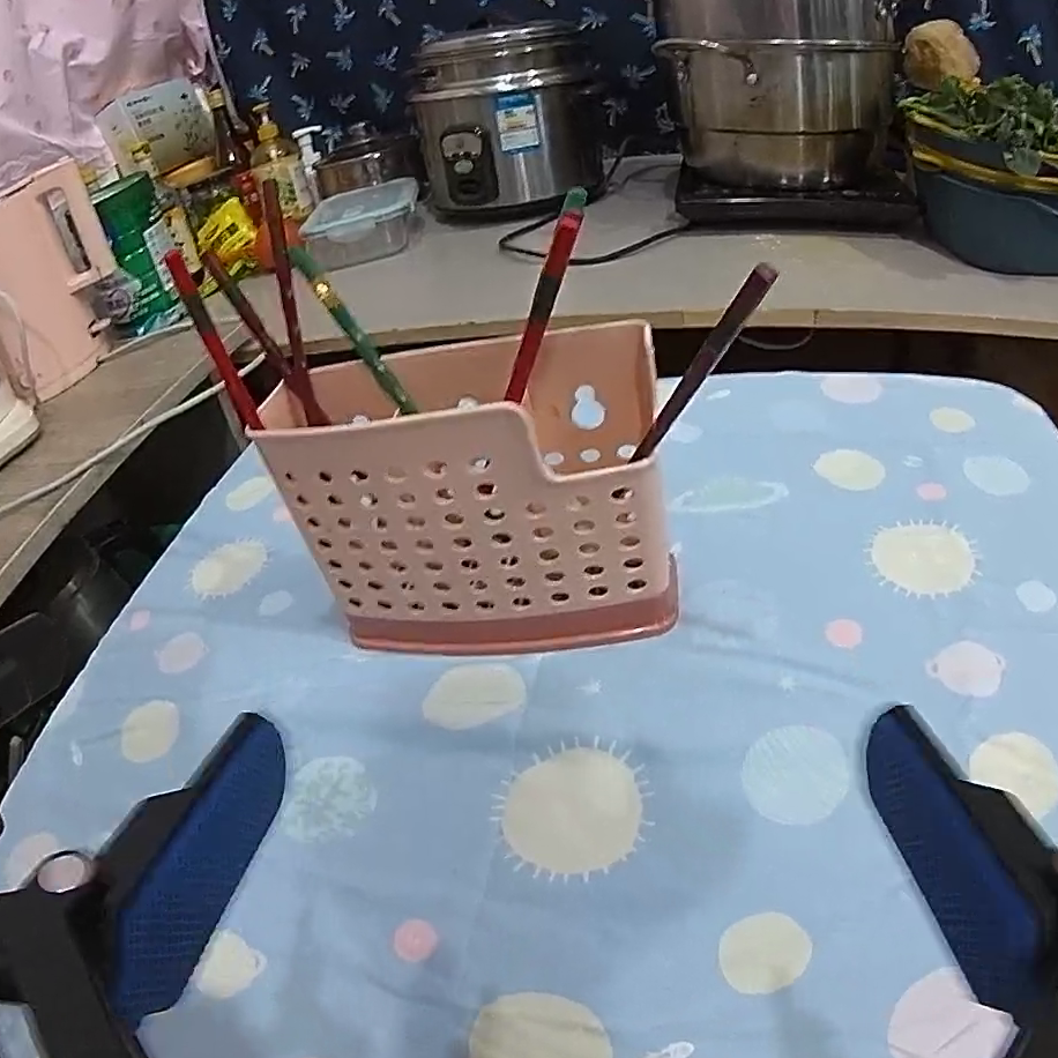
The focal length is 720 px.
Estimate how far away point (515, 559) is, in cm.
34.0
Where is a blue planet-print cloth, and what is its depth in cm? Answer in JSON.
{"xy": [574, 951], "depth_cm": 24.4}
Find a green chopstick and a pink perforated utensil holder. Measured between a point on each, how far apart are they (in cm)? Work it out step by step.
Green chopstick: at (375, 362), depth ≈ 33.6 cm
Pink perforated utensil holder: at (478, 523), depth ≈ 32.1 cm
Offset across the image ≈ 9.6 cm
Depth offset = 33.6 − 32.1 = 1.5 cm
Straight-line distance = √(offset across the image² + depth offset²) = √(9.6² + 1.5²) = 9.7 cm
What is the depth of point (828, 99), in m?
0.633
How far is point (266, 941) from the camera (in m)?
0.256
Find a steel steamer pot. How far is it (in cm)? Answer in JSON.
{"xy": [774, 13], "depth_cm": 57.6}
